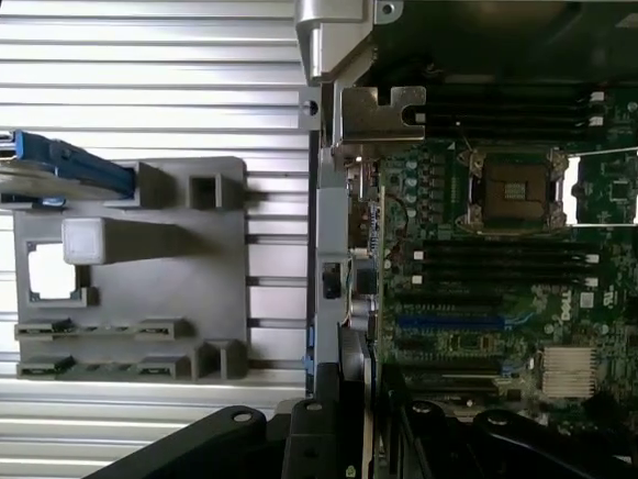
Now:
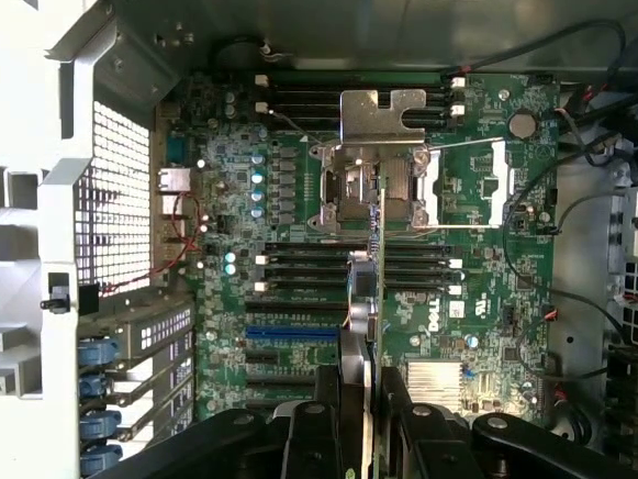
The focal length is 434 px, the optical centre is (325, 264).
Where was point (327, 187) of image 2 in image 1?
[473, 190]
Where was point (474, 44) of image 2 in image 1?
[623, 64]
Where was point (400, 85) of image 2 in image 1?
[539, 99]
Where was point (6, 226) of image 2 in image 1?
[168, 225]
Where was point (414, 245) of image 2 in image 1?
[549, 242]
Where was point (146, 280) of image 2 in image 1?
hidden
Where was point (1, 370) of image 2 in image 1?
[165, 357]
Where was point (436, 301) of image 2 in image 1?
[568, 293]
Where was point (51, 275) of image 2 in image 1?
[324, 264]
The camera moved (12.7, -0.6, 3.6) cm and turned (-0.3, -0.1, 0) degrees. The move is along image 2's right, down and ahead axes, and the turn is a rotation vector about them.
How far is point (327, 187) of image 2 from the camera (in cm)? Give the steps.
Match in image 1: (473, 190)
Lens distortion: small
Corrected for the turn = (473, 190) rotated by (0.3, 0.1, 0) degrees = (474, 188)
Parallax in x = 474 - 327 = 147 px
Pixels from centre = 474 - 325 = 149 px
Depth = (focal length * move right - pixels from centre * move ahead) / parallax = (434 * 12.7 - 149 * 3.6) / 147 = (5511.8 - 536.4) / 147 = 4975.4 / 147 = 33.8 cm
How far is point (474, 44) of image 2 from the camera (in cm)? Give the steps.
Match in image 1: (623, 64)
Lens distortion: small
Corrected for the turn = (623, 64) rotated by (0.3, 0.1, 0) degrees = (625, 61)
Parallax in x = 625 - 474 = 151 px
Pixels from centre = 625 - 325 = 300 px
Depth = (focal length * move right - pixels from centre * move ahead) / parallax = (434 * 12.7 - 300 * 3.6) / 151 = (5511.8 - 1080) / 151 = 4431.8 / 151 = 29.3 cm
